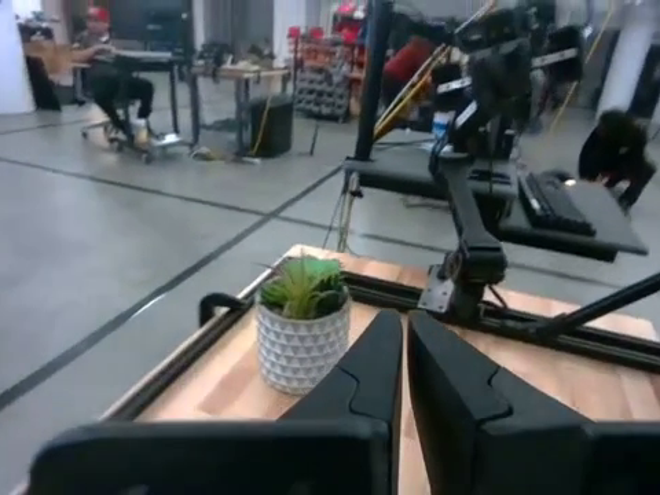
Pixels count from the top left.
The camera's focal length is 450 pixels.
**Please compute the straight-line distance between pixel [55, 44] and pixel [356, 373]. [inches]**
It comes to 207 in.

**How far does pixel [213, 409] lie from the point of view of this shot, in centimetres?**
59 cm, roughly.

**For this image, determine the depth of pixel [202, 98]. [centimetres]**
443 cm from the camera.

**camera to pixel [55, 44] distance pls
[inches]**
Its depth is about 169 in.

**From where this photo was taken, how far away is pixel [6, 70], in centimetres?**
Around 453 cm.

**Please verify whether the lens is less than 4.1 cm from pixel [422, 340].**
no

